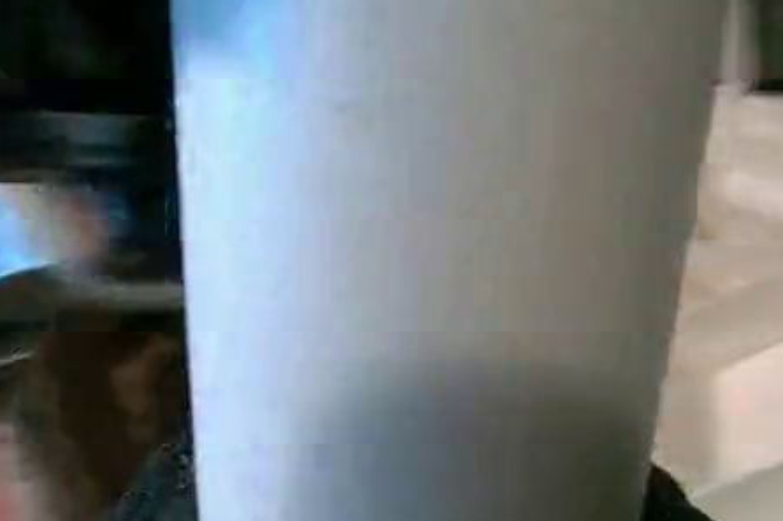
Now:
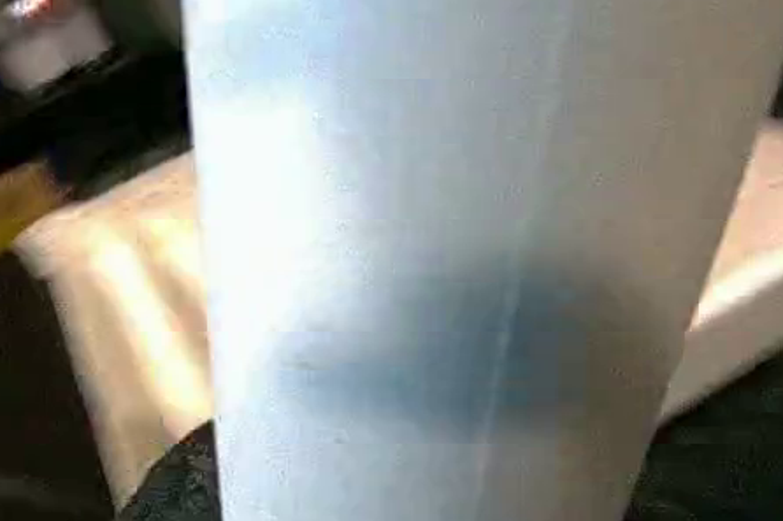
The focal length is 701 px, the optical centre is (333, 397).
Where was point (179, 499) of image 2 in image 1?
on the gripper
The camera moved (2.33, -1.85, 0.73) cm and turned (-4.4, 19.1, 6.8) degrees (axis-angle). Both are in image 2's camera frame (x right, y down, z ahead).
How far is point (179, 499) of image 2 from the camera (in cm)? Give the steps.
In image 1: it moves with the camera, so can't triangulate
Depth: about 8.0 cm
